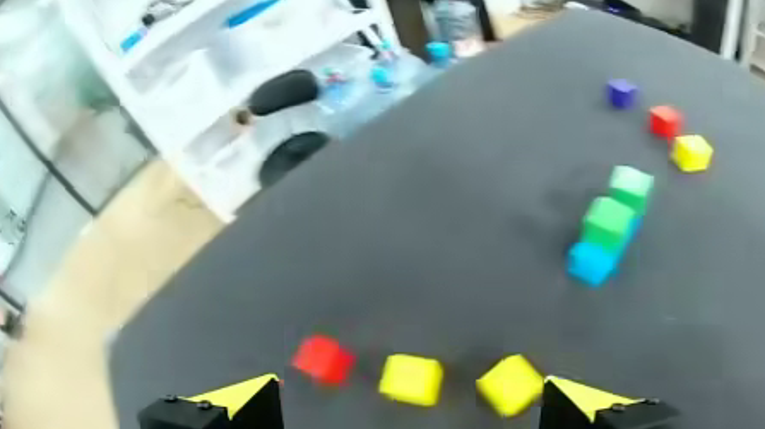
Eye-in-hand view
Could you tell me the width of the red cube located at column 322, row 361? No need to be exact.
2 in
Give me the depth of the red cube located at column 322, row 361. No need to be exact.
11 in
